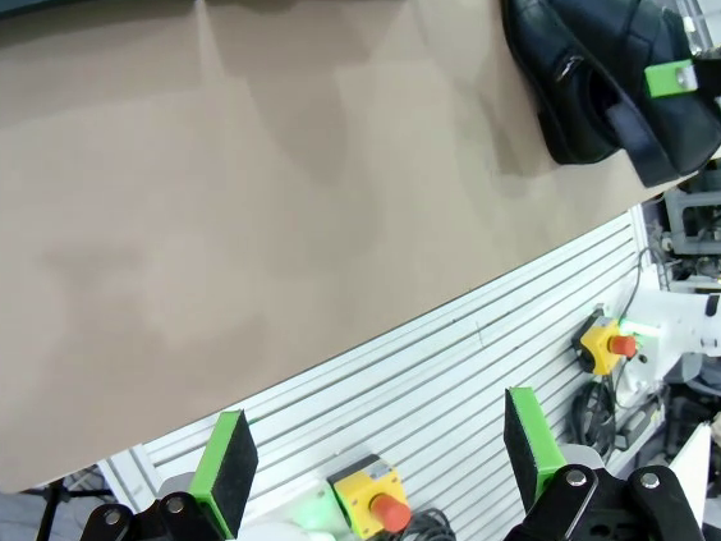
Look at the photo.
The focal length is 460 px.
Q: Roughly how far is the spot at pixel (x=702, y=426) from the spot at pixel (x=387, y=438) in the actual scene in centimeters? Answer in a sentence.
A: The distance separating the spot at pixel (x=702, y=426) and the spot at pixel (x=387, y=438) is roughly 91.6 centimeters.
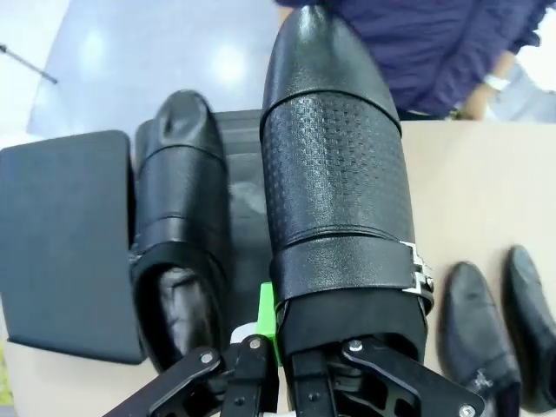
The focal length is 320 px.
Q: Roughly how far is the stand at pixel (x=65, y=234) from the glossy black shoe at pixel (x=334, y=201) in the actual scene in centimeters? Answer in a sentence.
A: The distance separating the stand at pixel (x=65, y=234) and the glossy black shoe at pixel (x=334, y=201) is roughly 30.4 centimeters.
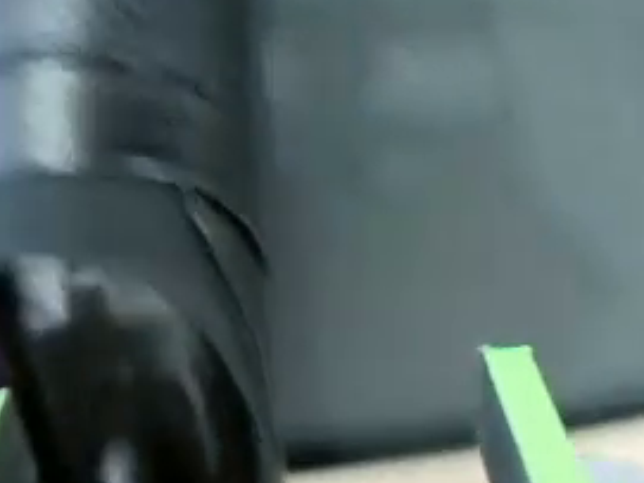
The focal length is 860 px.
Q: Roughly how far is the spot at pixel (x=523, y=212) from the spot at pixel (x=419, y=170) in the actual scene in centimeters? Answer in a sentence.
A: The distance separating the spot at pixel (x=523, y=212) and the spot at pixel (x=419, y=170) is roughly 3.3 centimeters.
